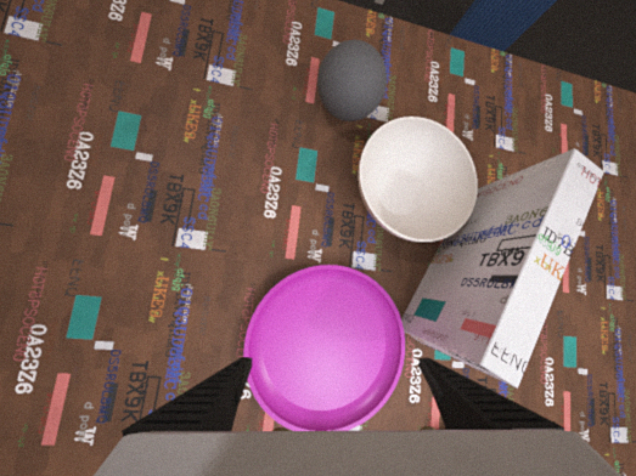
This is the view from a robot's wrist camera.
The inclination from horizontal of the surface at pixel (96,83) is 0°.
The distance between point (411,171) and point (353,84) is 4.4 inches.
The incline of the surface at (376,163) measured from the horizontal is 41°.
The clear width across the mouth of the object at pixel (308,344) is 5.7 inches.
